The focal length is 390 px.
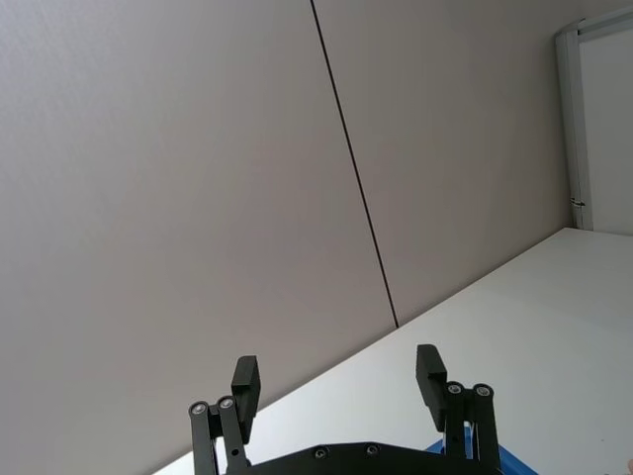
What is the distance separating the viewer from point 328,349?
562 millimetres

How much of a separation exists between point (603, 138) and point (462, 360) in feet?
1.47

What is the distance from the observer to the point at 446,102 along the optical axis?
1.923 feet

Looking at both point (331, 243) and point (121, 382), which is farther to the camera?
point (331, 243)

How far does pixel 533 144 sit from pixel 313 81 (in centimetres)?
42.9

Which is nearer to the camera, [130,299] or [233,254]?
[130,299]

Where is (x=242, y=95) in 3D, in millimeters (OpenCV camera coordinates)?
(-89, -160, 457)

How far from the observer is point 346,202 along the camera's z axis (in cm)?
53.9

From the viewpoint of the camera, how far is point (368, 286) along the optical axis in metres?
0.58

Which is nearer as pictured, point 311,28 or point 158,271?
point 158,271

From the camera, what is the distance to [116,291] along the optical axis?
0.43m

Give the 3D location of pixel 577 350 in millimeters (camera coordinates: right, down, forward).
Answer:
(309, 142, 460)

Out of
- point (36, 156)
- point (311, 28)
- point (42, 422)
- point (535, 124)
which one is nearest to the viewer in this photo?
point (36, 156)

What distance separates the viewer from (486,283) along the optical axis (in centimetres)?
64.9

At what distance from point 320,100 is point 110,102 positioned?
244 mm

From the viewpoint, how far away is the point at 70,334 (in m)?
0.41

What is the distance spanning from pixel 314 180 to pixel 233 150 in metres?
0.11

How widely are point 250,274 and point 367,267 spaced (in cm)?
17.5

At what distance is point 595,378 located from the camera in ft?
1.37

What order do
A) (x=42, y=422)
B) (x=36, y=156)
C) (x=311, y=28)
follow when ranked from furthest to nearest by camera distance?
1. (x=311, y=28)
2. (x=42, y=422)
3. (x=36, y=156)

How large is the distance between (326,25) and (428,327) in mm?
443

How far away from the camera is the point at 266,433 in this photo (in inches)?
18.68

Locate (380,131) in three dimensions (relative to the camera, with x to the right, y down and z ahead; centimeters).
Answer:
(8.7, -14.1, 54.6)
